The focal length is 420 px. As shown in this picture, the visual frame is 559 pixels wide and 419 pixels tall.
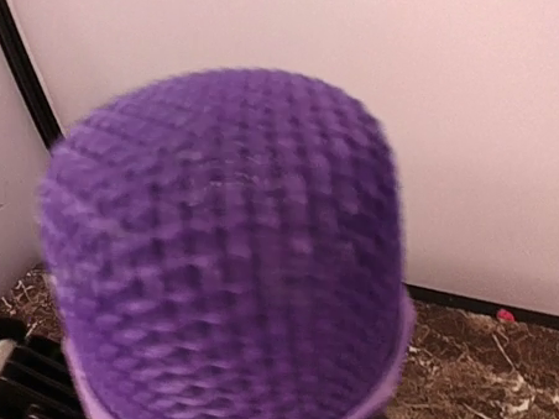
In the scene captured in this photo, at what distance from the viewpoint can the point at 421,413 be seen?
1.148 feet

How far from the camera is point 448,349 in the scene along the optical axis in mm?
400

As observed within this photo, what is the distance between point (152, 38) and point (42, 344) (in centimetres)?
45.1

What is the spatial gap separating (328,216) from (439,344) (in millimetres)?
421

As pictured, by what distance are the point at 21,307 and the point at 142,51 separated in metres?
0.431

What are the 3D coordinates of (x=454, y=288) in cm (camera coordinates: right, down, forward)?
(20.9, 9.2, 47.0)

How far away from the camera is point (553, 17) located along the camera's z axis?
0.265m

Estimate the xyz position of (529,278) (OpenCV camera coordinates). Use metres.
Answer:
(0.278, 0.074, 0.410)

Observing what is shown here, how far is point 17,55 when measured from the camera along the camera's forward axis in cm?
58.8

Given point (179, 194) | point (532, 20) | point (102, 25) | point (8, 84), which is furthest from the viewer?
point (8, 84)

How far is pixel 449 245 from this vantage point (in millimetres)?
442

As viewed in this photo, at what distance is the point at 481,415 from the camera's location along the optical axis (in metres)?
0.332

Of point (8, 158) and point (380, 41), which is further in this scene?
point (8, 158)

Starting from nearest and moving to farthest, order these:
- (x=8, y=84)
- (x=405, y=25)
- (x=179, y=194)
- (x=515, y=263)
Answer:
(x=179, y=194)
(x=405, y=25)
(x=515, y=263)
(x=8, y=84)

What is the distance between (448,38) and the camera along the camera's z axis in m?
0.322

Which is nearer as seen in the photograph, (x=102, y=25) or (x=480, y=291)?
(x=480, y=291)

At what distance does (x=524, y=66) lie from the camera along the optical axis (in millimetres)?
300

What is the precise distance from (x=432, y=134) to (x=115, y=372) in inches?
15.08

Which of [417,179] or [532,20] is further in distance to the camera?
[417,179]

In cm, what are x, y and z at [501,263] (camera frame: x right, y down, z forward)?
(24.3, 5.7, 41.9)

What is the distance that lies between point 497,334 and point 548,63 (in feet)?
0.892

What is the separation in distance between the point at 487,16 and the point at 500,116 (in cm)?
8.9

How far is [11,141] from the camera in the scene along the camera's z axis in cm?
63.0
